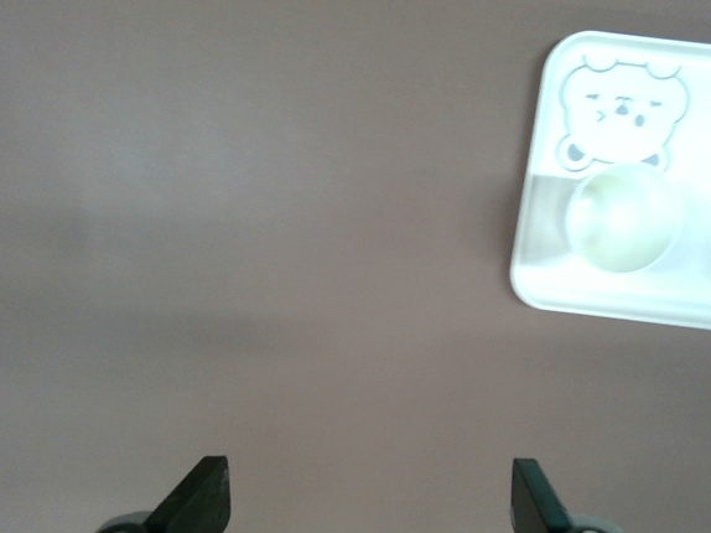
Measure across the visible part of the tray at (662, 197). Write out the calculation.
Physical span ≈ 22.3 cm
Opposite edges: (649, 321), (679, 41)
Span in the image = √((679 - 649)² + (321 - 41)²) = 282 px
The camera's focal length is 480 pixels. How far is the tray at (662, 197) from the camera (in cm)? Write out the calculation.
Depth = focal length × physical span / span in the image = 480 × 22.3 / 282 = 38.0 cm
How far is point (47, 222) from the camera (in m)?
0.43
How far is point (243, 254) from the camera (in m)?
0.42
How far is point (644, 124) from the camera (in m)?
0.39
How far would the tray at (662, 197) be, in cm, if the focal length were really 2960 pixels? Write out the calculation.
Depth = focal length × physical span / span in the image = 2960 × 22.3 / 282 = 234.1 cm
